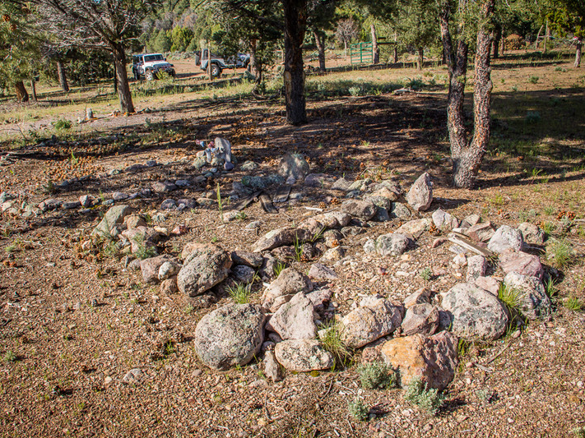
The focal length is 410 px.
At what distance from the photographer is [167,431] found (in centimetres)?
288

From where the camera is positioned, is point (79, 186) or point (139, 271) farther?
point (79, 186)

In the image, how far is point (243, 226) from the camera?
5.56 m

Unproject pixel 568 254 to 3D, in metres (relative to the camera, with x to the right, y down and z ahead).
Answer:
(2.81, 0.36, 4.19)

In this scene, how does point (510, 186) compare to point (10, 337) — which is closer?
point (10, 337)

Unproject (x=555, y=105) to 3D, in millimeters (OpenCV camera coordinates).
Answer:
(8253, -3563, 12907)

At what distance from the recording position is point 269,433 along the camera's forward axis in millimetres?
2867

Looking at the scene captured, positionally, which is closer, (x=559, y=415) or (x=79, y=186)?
(x=559, y=415)

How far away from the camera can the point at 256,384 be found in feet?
10.7

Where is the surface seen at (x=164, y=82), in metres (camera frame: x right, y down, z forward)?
(-7.78, -8.32, 24.59)

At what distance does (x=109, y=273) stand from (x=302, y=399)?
2802 mm

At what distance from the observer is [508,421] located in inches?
113

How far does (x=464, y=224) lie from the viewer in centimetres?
495

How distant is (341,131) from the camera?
974cm

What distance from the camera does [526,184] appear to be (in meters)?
6.63

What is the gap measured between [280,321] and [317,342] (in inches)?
16.5

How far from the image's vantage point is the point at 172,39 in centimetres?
5954

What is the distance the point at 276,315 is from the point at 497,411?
187 cm

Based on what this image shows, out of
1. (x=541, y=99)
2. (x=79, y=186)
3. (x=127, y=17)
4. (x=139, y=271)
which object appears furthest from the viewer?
(x=541, y=99)

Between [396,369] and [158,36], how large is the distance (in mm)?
65950

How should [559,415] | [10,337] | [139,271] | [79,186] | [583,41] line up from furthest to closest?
[583,41], [79,186], [139,271], [10,337], [559,415]

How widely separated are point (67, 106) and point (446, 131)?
54.2 ft

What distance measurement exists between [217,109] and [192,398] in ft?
38.6
